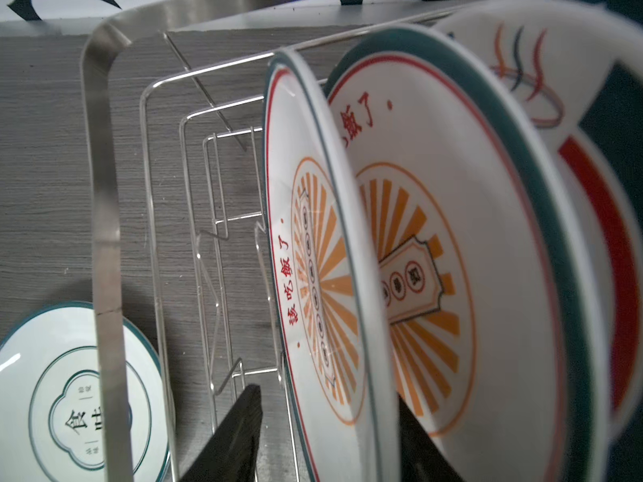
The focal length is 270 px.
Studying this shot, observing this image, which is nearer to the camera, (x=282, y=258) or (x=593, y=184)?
(x=593, y=184)

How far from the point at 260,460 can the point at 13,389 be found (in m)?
0.23

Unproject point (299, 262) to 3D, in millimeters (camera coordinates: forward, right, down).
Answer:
(138, -12, 10)

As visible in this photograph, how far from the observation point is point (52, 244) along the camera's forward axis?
25.1cm

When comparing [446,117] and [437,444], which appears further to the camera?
[437,444]

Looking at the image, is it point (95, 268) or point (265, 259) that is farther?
point (265, 259)

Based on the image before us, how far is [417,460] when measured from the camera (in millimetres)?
61

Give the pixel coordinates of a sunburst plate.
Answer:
[315,271]

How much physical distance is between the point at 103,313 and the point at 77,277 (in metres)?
0.18

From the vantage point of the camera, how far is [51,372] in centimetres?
23.8

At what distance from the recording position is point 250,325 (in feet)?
0.75

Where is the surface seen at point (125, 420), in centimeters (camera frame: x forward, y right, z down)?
(12.3, -9.0, 7.8)

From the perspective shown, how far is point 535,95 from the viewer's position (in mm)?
74

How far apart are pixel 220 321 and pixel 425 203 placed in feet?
0.67

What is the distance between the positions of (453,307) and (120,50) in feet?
0.62

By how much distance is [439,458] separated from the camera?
0.199 ft

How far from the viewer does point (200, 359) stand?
0.23 metres

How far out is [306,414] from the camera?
14.7 centimetres
